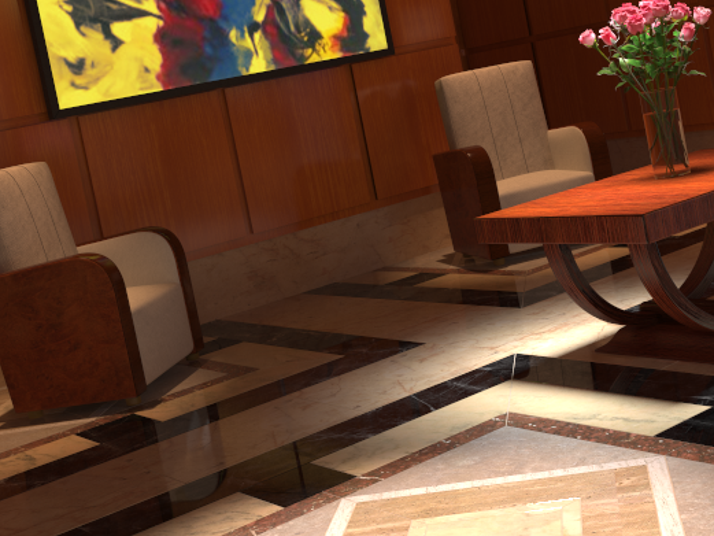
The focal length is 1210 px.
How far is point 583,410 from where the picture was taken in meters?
3.52

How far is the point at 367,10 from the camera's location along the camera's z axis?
648 centimetres

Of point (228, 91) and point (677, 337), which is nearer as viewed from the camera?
point (677, 337)

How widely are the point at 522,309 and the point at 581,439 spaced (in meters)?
1.71

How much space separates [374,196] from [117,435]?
8.87ft

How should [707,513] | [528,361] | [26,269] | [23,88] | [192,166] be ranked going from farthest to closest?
1. [192,166]
2. [23,88]
3. [26,269]
4. [528,361]
5. [707,513]

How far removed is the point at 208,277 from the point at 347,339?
4.12ft

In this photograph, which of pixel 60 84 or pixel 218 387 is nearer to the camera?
pixel 218 387

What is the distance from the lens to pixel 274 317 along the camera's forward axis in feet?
19.2

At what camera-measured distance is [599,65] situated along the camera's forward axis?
867 centimetres

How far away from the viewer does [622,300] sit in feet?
15.6

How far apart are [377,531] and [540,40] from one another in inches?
265

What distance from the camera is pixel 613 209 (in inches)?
140

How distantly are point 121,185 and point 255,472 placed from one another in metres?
2.54

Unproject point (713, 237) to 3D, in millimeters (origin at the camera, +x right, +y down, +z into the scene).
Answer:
(1265, -109, 4330)

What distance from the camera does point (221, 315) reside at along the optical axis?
613 cm

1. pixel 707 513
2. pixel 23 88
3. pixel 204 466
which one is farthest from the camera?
pixel 23 88

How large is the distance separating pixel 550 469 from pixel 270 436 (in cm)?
109

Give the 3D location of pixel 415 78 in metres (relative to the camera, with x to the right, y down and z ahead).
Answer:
(0.33, -1.06, 6.75)

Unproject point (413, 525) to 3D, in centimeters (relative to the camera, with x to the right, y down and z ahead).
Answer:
(13, 60, 293)

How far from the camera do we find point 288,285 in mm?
6344

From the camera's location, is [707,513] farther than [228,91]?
No

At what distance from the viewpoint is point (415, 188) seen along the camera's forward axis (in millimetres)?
6762
